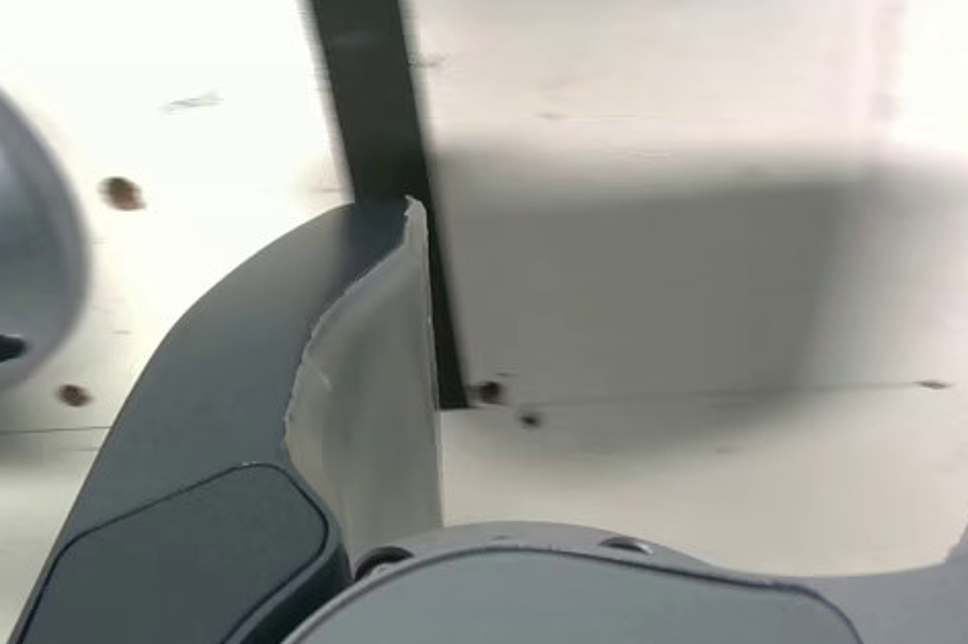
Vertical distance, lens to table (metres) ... 0.158
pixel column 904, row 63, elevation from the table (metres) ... 0.000
